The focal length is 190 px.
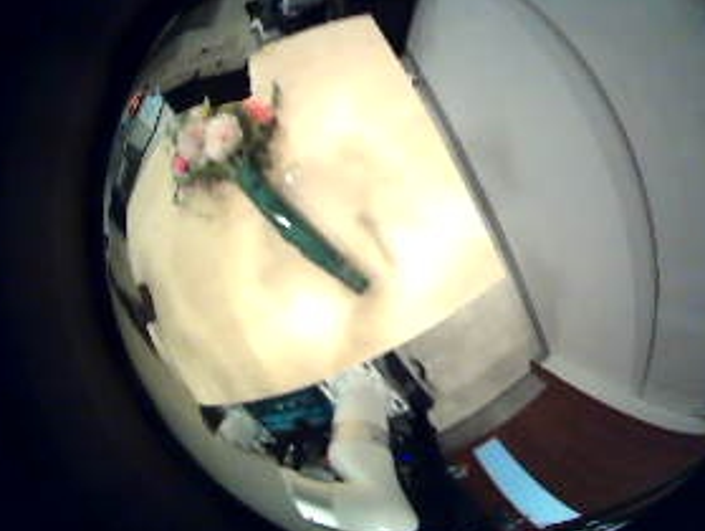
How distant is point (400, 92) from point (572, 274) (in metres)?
0.92

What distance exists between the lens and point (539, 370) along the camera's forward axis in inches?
33.40

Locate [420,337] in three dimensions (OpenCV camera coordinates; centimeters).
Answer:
(35.4, 42.6, 104.4)

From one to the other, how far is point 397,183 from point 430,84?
41.91 inches

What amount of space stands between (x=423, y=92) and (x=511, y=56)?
784 millimetres

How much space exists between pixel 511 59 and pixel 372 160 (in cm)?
65.0

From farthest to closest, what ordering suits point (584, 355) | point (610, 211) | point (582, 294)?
point (584, 355) → point (582, 294) → point (610, 211)

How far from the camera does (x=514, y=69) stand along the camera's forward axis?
239 mm

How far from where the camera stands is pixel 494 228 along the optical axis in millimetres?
842

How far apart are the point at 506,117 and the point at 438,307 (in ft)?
2.43

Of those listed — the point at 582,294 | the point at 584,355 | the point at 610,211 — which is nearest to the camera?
the point at 610,211

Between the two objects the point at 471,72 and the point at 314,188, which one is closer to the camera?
the point at 314,188

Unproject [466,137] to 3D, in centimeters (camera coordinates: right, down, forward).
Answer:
(53.1, -65.9, 70.4)

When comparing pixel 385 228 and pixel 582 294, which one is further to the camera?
pixel 582 294

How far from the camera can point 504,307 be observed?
3.065 ft

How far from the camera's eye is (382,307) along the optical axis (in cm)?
32.8

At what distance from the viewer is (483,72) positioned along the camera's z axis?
0.36 m

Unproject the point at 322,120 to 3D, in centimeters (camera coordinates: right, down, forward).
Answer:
(-8.2, -25.6, 30.8)

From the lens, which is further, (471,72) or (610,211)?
(471,72)

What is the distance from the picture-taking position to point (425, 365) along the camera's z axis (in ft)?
3.49

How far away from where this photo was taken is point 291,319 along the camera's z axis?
0.36 metres

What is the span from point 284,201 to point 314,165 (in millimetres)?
79

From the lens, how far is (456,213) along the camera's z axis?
0.29 m
